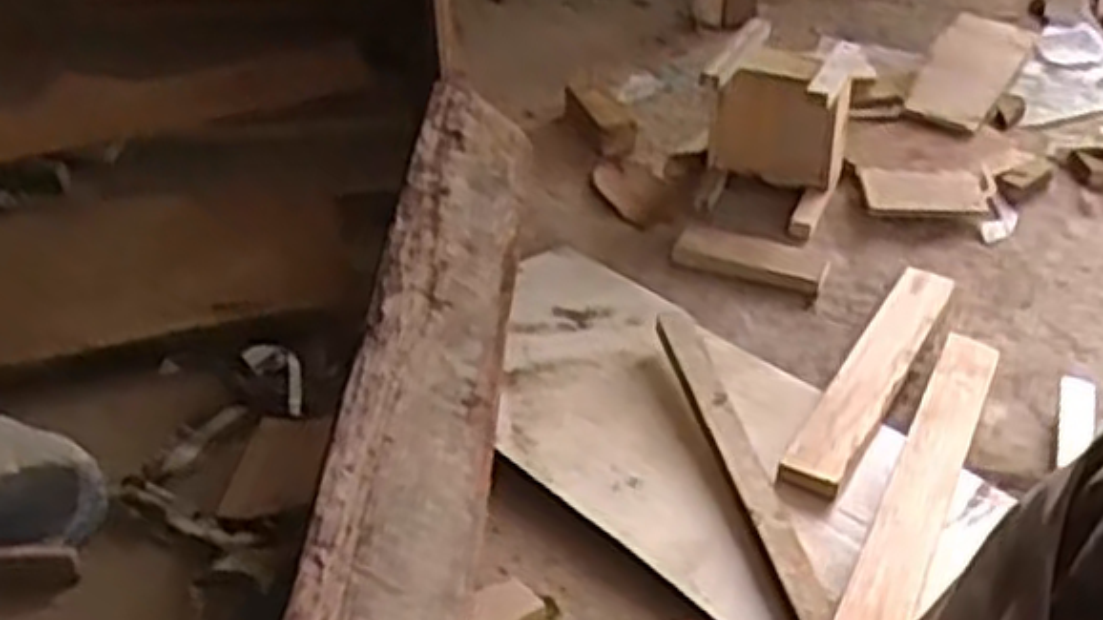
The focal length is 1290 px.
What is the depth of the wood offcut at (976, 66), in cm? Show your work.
Edge pixels: (996, 20), (942, 128)
Real size ≈ 14.8 cm
Size in the image = √((996 − 942)² + (128 − 20)²) = 121 px
Distance = focal length × real size / size in the image = 1290 × 14.8 / 121 = 157.8 cm
